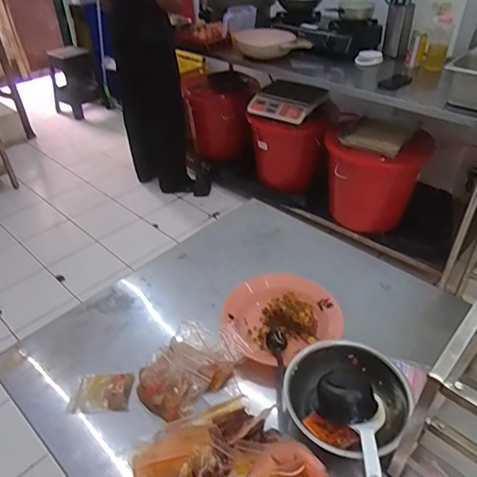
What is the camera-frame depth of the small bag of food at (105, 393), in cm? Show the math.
Edge pixels: (68, 411), (133, 375)
Real size parallel to the image plane ≈ 12.0 cm
Size in the image = √((133 − 68)² + (411 − 375)²) = 74 px
Focal length ≈ 430 px
Depth = focal length × real size ÷ size in the image = 430 × 12.0 ÷ 74 = 69.7 cm
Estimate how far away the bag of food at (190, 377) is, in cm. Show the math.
Edge pixels: (232, 324), (150, 411)
Real size parallel to the image plane ≈ 19.5 cm
Size in the image = √((232 − 150)² + (411 − 324)²) = 120 px
Depth = focal length × real size ÷ size in the image = 430 × 19.5 ÷ 120 = 69.9 cm
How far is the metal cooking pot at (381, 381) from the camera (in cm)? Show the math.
Edge pixels: (283, 399), (413, 400)
Real size parallel to the image plane ≈ 19.2 cm
Size in the image = √((413 − 283)² + (400 − 399)²) = 130 px
Depth = focal length × real size ÷ size in the image = 430 × 19.2 ÷ 130 = 63.5 cm
